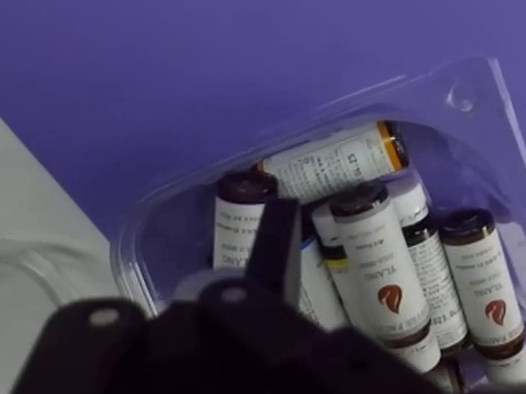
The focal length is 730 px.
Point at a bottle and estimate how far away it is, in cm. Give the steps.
Position in the image: (466, 230)
Opposite edges: (462, 304), (514, 288)
Size in the image = √((514 − 462)² + (304 − 288)²) = 54 px
Real size ≈ 2.4 cm
Depth = focal length × real size / size in the image = 730 × 2.4 / 54 = 32.4 cm
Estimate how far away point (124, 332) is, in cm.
10.4
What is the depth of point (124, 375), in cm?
9.7
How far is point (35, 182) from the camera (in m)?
0.321
